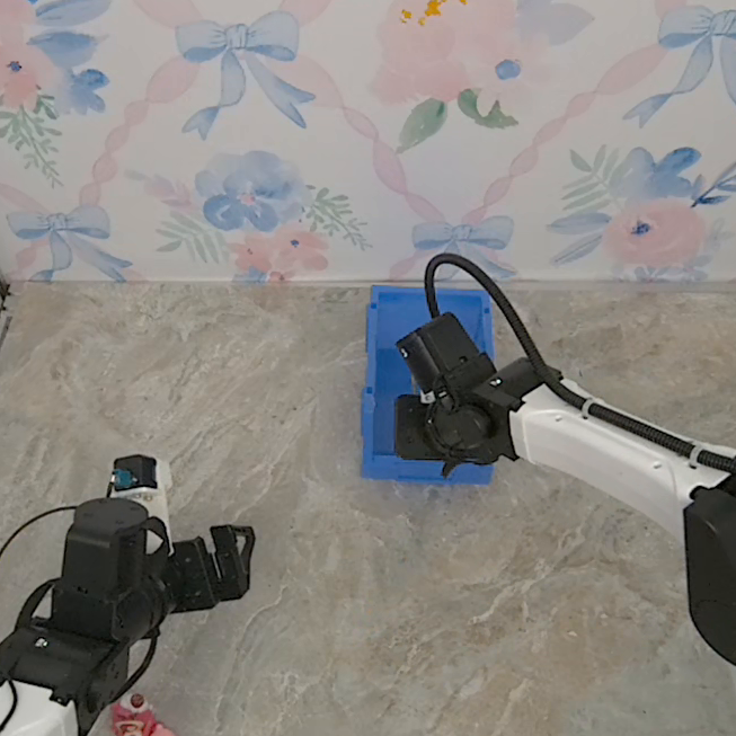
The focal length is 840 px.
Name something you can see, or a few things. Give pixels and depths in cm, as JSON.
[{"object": "white blue bottle", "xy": [138, 477], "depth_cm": 74.3}, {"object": "pink toy shoe", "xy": [132, 721], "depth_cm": 80.6}]
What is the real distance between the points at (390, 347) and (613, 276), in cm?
37.4
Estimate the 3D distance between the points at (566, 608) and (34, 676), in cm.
57.6
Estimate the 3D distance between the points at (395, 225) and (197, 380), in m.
0.348
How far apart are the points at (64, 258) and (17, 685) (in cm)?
78.6
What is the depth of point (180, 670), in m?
0.881
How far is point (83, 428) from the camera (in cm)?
107.6
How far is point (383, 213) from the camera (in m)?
1.161
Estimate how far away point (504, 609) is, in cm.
92.6
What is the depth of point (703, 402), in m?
1.101
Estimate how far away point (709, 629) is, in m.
0.573
